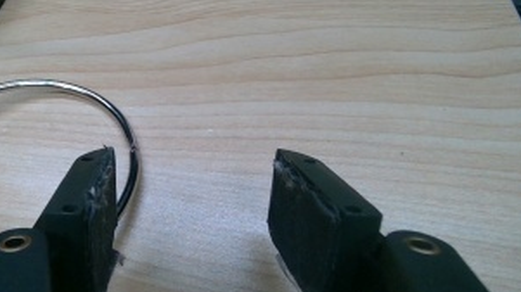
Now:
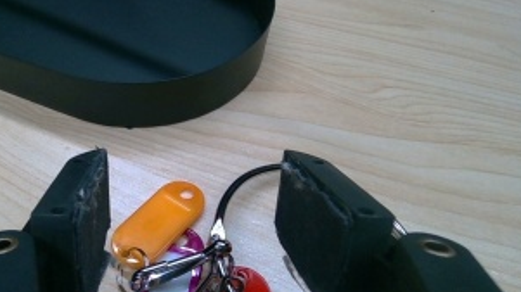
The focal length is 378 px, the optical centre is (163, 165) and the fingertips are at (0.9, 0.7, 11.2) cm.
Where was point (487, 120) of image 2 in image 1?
out of view
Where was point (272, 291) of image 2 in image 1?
out of view
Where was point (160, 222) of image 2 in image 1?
out of view
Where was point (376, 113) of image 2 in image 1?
[118, 12]
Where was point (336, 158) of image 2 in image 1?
[71, 65]
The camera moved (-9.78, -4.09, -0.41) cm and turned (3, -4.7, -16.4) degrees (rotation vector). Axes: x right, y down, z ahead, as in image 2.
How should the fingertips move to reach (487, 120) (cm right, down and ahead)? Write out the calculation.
In image 1: out of view, so can't triangulate
Estimated depth ≈ 19.3 cm
Right of the camera ≈ 16.7 cm
Down from the camera ≈ -2.4 cm
From the fingertips = (right, down, depth) - fingertips = (16.7, -2.4, 19.3) - (0.9, 0.7, 11.2) = (15.8, -3.1, 8.1) cm
Is that point where the fingertips would close? no
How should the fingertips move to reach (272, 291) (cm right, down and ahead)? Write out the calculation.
In image 1: out of view, so can't triangulate
Estimated depth ≈ 14.2 cm
Right of the camera = (x - centre x) · depth / focal length = (272 - 163) · 14.2 / 378 = 4.1 cm
Down from the camera = (y - centre y) · depth / focal length = (291 - 165) · 14.2 / 378 = 4.7 cm
From the fingertips = (right, down, depth) - fingertips = (4.1, 4.7, 14.2) - (0.9, 0.7, 11.2) = (3.2, 4.0, 3.0) cm
Is that point where the fingertips would close? no
